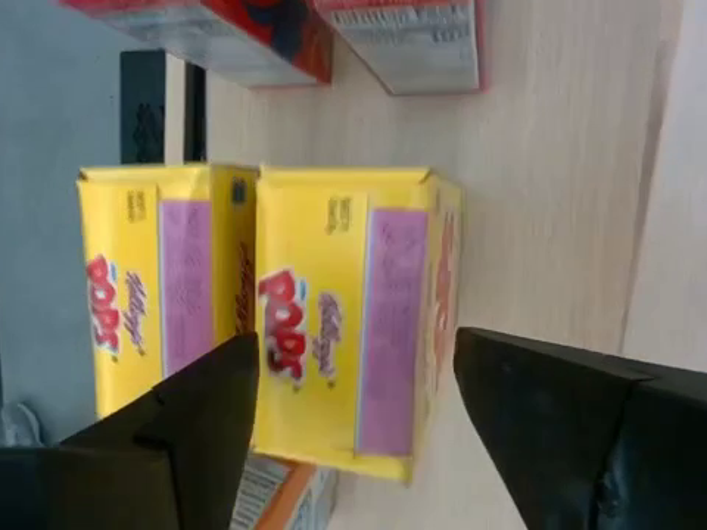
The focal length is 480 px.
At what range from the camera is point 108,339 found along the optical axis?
11.8cm

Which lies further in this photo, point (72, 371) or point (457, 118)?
point (72, 371)

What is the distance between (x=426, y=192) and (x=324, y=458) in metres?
0.06

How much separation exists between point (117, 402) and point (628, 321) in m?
0.23

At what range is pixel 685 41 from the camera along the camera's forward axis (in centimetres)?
22.7

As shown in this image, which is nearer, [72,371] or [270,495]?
[270,495]

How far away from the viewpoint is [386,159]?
22.1 centimetres

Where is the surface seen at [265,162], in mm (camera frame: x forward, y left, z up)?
(234, 44, 51)

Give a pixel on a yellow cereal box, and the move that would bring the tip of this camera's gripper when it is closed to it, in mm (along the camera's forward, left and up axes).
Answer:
(349, 318), offset (-9, 1, 9)

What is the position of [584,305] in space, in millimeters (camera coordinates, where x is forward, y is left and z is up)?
(209, -97, -17)

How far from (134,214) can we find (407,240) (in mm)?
67

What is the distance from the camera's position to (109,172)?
0.378 feet

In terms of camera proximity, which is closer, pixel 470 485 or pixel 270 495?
pixel 270 495

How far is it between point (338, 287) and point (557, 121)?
14.9cm

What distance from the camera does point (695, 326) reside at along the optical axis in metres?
0.24

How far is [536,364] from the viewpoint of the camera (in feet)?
0.27

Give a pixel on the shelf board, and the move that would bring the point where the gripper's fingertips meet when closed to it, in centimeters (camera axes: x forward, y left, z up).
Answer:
(542, 175), offset (9.7, -7.8, 5.7)

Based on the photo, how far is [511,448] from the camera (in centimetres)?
8.5

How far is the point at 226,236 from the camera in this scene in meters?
0.12
